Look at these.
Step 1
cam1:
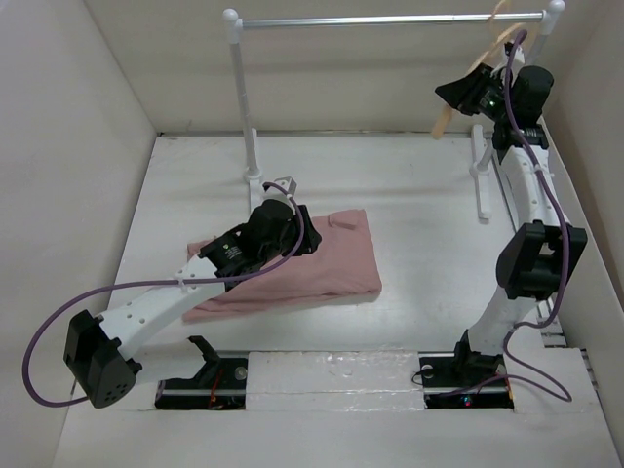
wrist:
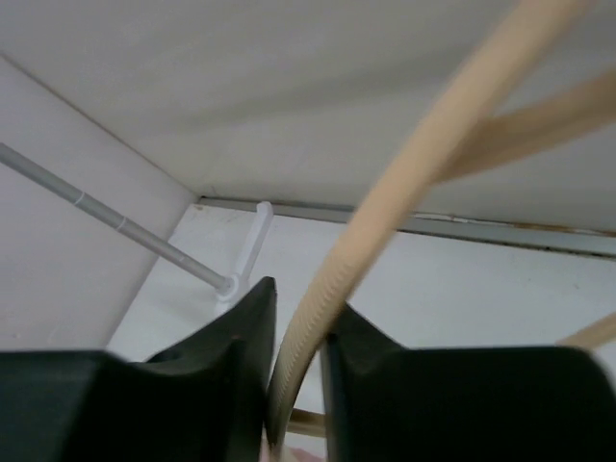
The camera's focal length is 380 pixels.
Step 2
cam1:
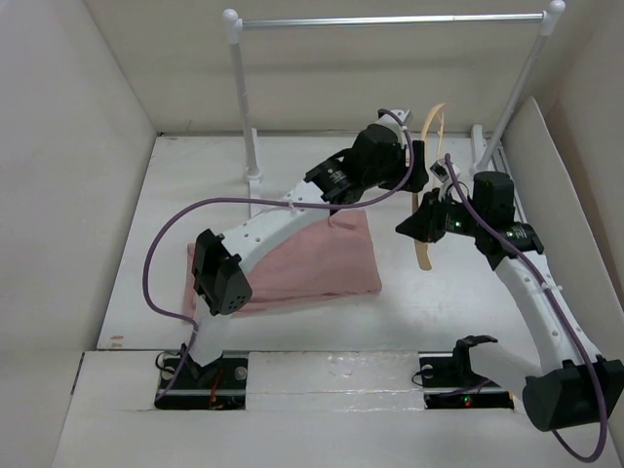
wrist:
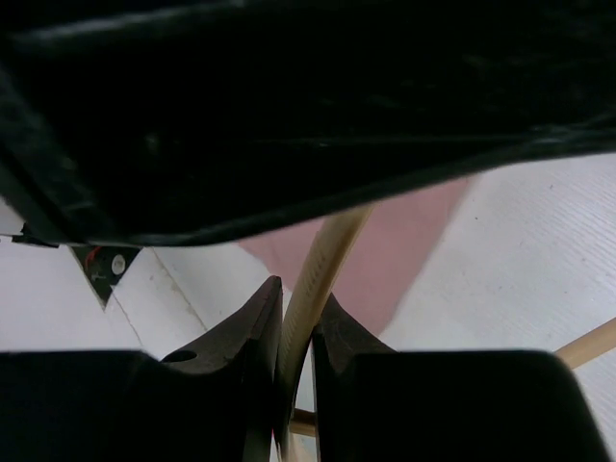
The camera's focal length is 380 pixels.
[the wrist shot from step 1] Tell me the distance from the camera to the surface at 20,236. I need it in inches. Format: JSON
{"value_in": 29.5}
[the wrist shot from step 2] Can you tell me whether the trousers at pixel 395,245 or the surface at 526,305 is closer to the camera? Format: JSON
{"value": "surface at 526,305"}
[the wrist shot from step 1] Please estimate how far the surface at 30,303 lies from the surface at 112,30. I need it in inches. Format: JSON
{"value_in": 23.5}
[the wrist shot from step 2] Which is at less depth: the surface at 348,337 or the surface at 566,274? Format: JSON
{"value": "surface at 348,337"}
